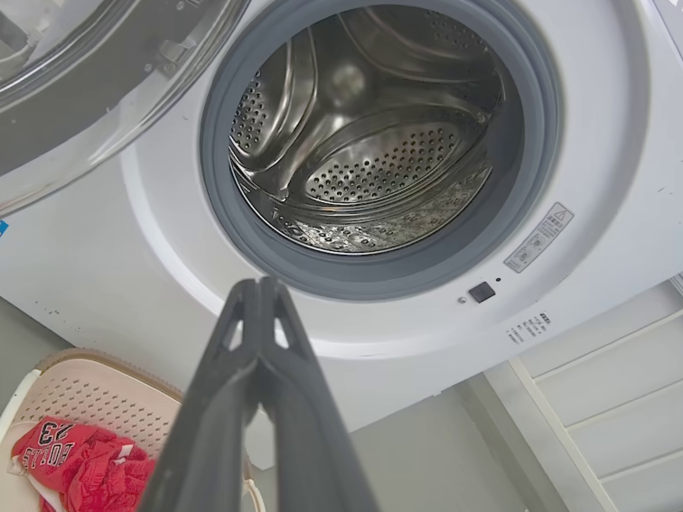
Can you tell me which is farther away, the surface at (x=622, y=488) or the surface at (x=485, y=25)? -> surface at (x=622, y=488)
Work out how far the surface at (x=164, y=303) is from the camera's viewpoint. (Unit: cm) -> 52.0
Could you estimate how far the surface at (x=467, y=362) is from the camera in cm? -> 58.1
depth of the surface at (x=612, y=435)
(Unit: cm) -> 227.8
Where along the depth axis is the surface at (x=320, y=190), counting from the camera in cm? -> 85.5
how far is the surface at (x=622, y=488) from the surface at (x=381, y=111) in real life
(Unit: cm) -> 240.0
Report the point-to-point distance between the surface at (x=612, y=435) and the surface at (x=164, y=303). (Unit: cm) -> 244.3
